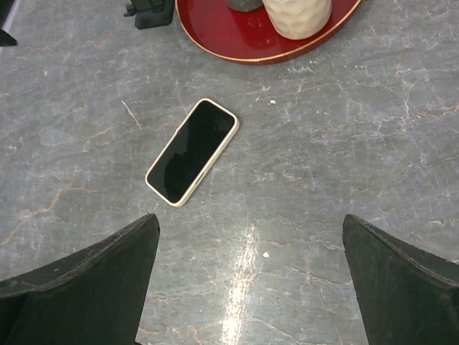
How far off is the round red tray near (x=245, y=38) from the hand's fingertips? 15.6 inches
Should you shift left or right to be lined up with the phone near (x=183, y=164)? left
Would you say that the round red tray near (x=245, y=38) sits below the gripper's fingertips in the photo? no
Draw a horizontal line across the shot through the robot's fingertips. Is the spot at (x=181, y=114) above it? yes
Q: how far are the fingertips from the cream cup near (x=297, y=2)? 12.6 inches
